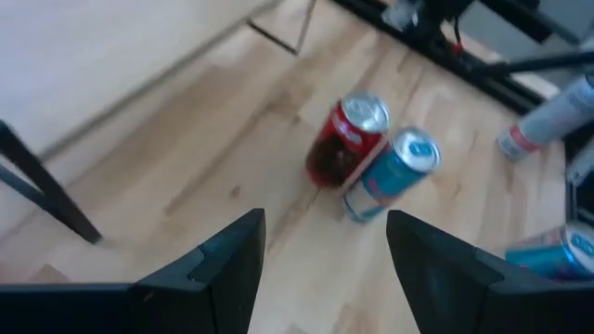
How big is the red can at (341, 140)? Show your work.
True size: about 12.7 cm
Endpoints: (311, 176), (378, 98)
Size in pixels = sqrt((378 - 311)^2 + (176 - 98)^2) = 103 px
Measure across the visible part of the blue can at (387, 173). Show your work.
True size: about 4.2 cm
Endpoints: (374, 160), (404, 190)
Size in pixels = sqrt((404 - 374)^2 + (190 - 160)^2) = 42 px
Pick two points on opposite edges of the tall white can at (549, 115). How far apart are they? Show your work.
True size: about 5.5 cm
Endpoints: (542, 105), (562, 134)
Size in pixels = sqrt((562 - 542)^2 + (134 - 105)^2) = 35 px
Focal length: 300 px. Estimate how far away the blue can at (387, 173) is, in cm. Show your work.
Distance = focal length * true size / size in pixels = 300 * 4.2 / 42 = 30.0 cm
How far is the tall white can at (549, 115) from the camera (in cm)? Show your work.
Distance = focal length * true size / size in pixels = 300 * 5.5 / 35 = 47.1 cm
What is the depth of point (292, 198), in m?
0.375
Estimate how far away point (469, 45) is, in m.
0.678
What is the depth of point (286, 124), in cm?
43.0
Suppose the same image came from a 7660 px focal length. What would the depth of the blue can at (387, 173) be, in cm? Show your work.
Distance = focal length * true size / size in pixels = 7660 * 4.2 / 42 = 766.0 cm
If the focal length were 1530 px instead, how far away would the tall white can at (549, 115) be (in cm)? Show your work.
Distance = focal length * true size / size in pixels = 1530 * 5.5 / 35 = 240.4 cm
